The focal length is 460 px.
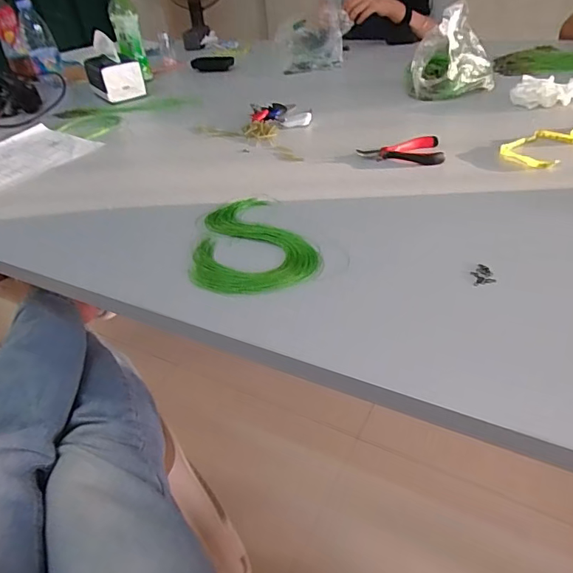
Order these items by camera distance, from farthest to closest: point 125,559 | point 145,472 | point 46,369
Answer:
point 46,369 > point 145,472 > point 125,559

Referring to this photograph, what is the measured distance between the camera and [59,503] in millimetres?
478

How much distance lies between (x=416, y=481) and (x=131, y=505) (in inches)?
31.94

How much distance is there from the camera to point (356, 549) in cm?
95.0

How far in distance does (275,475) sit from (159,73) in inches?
42.97

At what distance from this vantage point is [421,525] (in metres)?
0.994

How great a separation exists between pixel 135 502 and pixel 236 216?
0.335 meters

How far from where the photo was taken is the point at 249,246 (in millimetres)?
513

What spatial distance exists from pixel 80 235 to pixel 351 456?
0.800 metres

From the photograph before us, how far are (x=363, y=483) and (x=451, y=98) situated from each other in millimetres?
849

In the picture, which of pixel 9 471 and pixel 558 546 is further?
pixel 558 546

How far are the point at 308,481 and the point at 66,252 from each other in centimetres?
72.9

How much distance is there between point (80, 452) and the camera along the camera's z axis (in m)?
0.520

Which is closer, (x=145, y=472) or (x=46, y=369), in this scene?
(x=145, y=472)

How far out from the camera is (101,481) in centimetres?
48.7

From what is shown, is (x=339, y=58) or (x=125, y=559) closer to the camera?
(x=125, y=559)

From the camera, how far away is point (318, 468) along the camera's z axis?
1.105 m

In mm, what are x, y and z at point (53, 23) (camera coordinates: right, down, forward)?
(-1079, -1219, 2132)

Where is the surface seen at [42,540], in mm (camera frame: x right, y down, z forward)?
(-239, 249, 451)

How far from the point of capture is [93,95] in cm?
105.7

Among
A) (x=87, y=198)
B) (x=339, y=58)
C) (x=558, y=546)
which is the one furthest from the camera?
(x=339, y=58)

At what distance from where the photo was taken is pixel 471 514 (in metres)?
1.007

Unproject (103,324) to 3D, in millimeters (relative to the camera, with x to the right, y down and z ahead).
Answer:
(-365, 76, 916)
